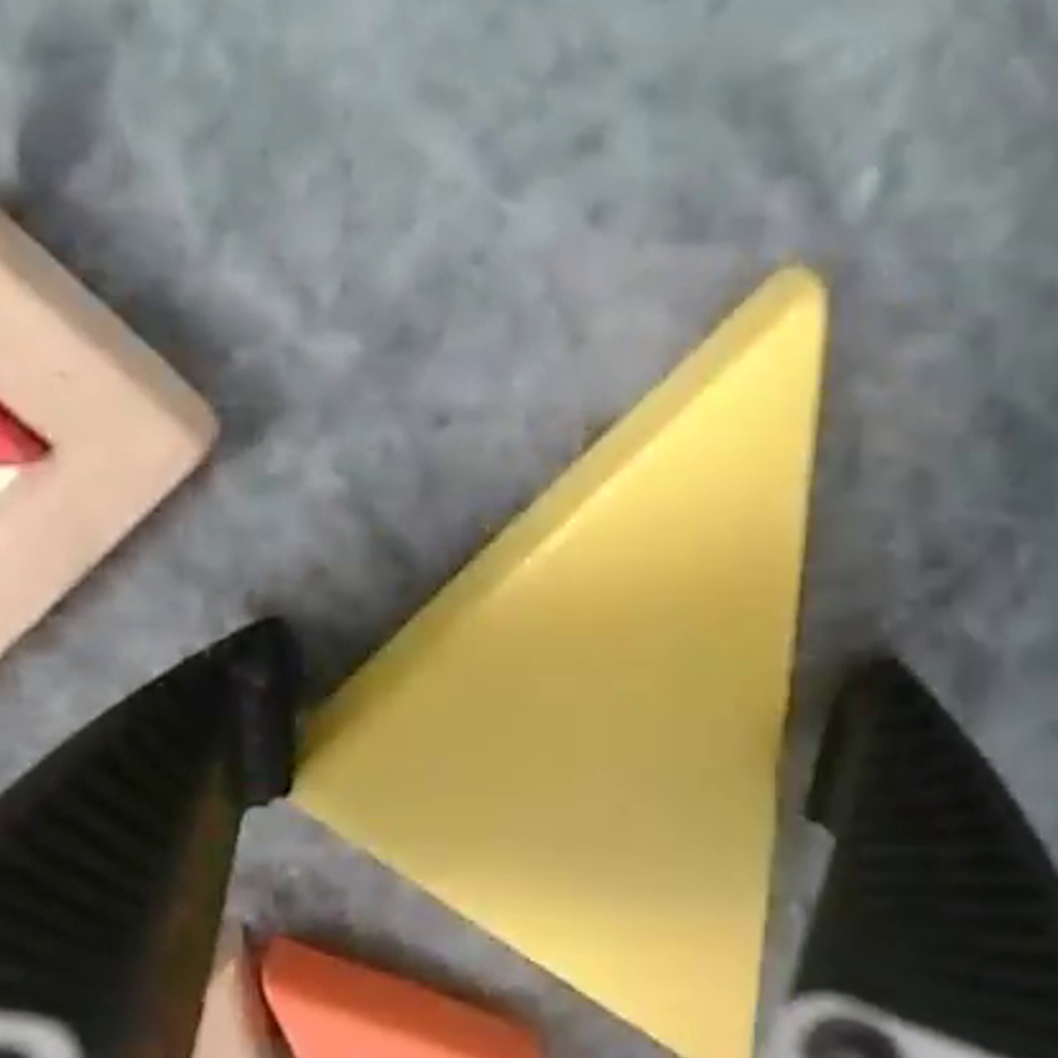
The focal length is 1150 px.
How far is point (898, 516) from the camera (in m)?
0.11
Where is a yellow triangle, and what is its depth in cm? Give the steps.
Location: (557, 753)
Endpoints: (397, 638), (788, 678)
Span in pixels = √((788 - 397)² + (678 - 638)²) = 393 px
Physical span ≈ 3.7 cm
Distance from the camera = focal length · physical span / span in pixels = 1150 · 3.7 / 393 = 10.8 cm
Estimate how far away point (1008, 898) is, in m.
0.08
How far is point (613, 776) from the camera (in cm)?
11.2
